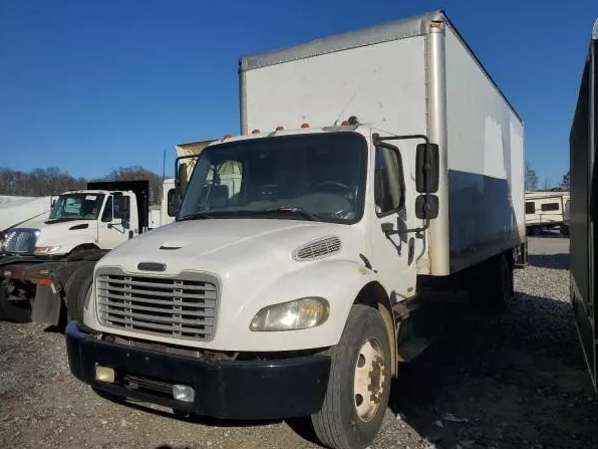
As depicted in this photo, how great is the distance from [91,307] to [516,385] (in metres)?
4.20

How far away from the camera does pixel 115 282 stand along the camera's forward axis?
364 cm

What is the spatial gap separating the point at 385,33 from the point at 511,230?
5356 millimetres

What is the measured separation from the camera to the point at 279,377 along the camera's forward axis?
3.11 meters

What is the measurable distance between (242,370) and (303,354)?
0.45m

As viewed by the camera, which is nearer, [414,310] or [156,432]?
[156,432]

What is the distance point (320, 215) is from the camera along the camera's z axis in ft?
13.6

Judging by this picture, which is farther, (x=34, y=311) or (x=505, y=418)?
(x=34, y=311)

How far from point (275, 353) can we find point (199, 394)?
1.78ft

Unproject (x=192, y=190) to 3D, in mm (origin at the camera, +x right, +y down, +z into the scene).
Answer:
(-1042, -333, 4840)

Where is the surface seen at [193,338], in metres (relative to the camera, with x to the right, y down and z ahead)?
(-0.69, 0.74, 3.24)

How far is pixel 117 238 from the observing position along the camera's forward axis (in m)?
10.7

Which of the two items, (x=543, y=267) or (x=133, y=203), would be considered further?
(x=543, y=267)

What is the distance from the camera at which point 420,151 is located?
4293 mm

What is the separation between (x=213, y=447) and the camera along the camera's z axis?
3759 mm

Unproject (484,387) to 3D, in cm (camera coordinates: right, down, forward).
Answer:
(191, 167, 513)

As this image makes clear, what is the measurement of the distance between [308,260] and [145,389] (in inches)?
56.7

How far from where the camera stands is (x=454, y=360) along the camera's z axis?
6.07 m

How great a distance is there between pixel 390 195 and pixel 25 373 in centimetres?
461

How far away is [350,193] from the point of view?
4.19 meters

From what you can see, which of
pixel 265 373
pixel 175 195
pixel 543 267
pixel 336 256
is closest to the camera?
pixel 265 373

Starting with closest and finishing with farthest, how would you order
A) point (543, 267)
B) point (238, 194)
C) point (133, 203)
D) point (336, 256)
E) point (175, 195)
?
point (336, 256) → point (238, 194) → point (175, 195) → point (133, 203) → point (543, 267)

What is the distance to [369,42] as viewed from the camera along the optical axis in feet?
17.4
